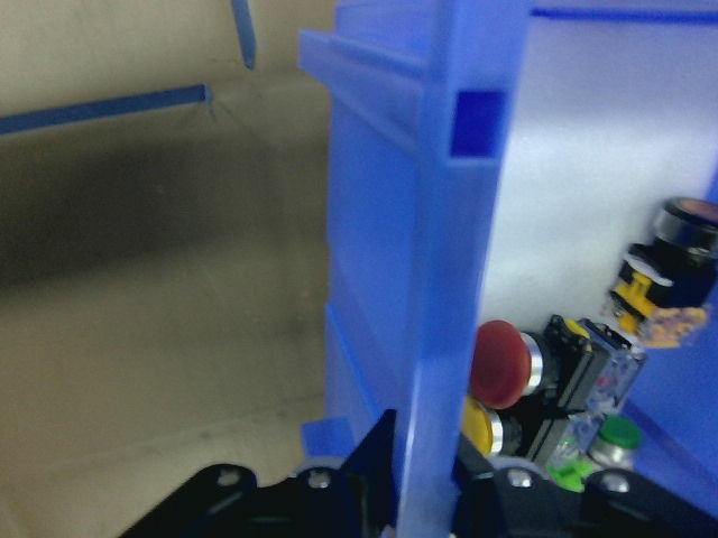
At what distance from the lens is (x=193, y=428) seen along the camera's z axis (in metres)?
0.385

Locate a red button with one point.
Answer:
[499, 365]

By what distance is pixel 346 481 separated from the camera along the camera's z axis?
108mm

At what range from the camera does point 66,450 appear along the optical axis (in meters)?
0.367

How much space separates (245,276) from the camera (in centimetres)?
35.7

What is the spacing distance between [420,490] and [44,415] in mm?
338

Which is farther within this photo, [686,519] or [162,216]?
[162,216]

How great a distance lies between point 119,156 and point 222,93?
73 millimetres

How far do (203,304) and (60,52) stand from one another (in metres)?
0.172

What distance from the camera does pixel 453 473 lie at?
0.389ft

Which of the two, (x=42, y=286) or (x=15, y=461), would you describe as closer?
(x=42, y=286)

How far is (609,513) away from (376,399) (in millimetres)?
81

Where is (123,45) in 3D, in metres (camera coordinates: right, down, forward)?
(-0.138, -0.129, 0.297)

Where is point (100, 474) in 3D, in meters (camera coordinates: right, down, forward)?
(-0.193, 0.150, 0.379)

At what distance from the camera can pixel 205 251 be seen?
34.6 cm

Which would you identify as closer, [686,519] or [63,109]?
[686,519]

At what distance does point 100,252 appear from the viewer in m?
0.330

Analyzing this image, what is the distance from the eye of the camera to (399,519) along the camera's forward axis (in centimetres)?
11.7
